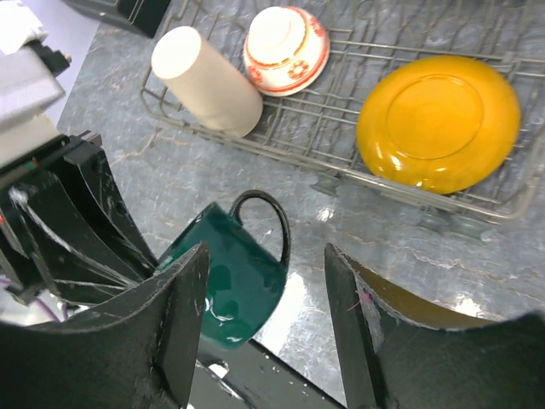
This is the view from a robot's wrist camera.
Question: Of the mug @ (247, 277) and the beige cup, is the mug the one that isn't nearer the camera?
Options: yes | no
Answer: no

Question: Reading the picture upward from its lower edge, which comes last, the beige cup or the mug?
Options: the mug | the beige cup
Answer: the beige cup

